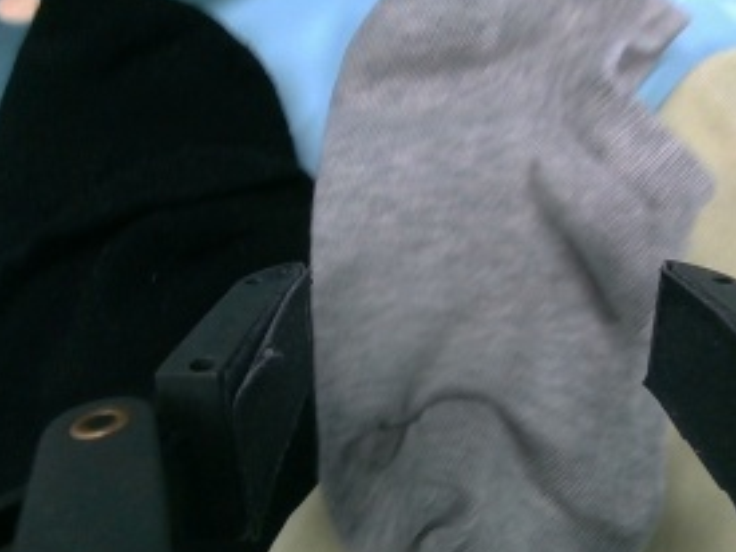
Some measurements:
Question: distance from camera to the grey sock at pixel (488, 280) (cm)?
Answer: 12.3

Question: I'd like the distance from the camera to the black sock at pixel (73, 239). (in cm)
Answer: 11.9

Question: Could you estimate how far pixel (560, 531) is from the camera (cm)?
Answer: 11.0

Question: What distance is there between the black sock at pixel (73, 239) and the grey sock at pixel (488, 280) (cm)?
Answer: 8.4

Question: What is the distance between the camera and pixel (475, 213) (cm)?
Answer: 12.2

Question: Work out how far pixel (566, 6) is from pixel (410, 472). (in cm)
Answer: 10.8

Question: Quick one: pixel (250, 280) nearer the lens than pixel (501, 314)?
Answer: Yes.

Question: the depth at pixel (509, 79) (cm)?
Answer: 12.9

